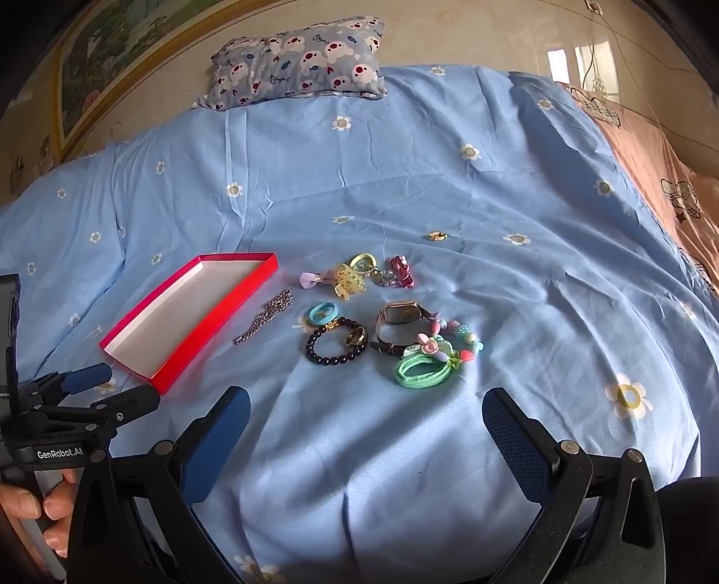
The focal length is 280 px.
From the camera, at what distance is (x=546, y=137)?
1.539ft

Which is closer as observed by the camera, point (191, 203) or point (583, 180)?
point (583, 180)

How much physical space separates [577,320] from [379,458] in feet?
0.751

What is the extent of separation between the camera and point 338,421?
0.184 metres

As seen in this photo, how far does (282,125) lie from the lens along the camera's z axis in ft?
1.949

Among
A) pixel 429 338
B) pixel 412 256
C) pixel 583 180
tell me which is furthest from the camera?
pixel 583 180

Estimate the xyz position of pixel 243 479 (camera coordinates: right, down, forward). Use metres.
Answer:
(-0.084, 0.118, 0.149)

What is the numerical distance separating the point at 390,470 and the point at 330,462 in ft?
0.130

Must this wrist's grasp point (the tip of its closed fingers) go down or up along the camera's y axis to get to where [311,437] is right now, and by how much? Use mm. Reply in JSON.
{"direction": "down", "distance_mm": 54}

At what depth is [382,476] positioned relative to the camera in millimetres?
148

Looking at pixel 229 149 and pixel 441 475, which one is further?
pixel 229 149

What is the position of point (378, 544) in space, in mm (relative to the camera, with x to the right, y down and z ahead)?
(7, 143, 121)

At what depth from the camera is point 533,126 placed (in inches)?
19.40

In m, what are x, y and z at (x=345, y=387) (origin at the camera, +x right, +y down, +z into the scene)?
(-0.016, 0.063, 0.211)

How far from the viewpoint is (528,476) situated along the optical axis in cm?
6.3

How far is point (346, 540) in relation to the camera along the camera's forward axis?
12.4cm

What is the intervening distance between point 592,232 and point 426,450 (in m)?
0.505

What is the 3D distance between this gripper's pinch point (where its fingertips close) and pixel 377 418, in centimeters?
6.9

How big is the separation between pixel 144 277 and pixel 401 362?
74.6 cm

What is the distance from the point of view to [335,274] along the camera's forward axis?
339mm

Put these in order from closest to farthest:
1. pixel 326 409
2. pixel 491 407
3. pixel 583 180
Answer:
pixel 491 407 < pixel 326 409 < pixel 583 180

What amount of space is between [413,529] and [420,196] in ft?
1.851

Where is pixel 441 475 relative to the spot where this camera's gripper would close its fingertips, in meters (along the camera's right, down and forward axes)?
(0.046, 0.068, 0.016)

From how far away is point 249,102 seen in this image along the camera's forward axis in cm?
58.9

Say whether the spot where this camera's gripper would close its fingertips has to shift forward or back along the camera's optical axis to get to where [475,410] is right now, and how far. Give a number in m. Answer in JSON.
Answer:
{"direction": "forward", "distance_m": 0.044}

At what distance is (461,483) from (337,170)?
0.658 metres

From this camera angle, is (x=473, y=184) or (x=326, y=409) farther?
(x=473, y=184)
